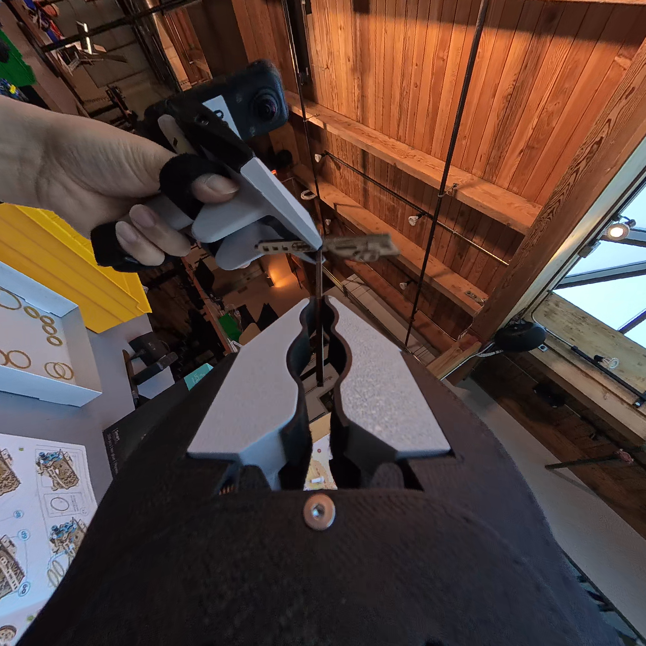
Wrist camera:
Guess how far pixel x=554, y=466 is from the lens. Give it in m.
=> Approximately 3.175 m.
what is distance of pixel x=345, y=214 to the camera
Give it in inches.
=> Approximately 175.4 in.
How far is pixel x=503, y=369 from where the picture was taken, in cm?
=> Approximately 374.5 cm.
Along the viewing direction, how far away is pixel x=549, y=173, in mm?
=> Approximately 2076 mm.
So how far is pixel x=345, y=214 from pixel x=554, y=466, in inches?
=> Approximately 172.4 in.
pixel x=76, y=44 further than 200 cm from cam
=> Yes.
